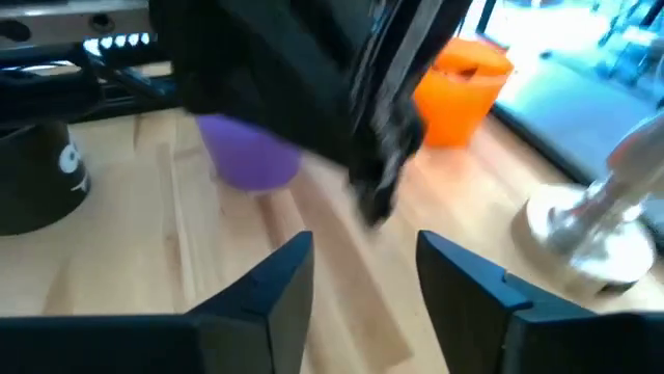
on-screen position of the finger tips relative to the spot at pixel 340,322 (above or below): above
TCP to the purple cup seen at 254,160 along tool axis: 27 centimetres
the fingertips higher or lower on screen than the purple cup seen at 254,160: lower
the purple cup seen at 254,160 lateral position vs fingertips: left 11 centimetres
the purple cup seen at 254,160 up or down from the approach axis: down
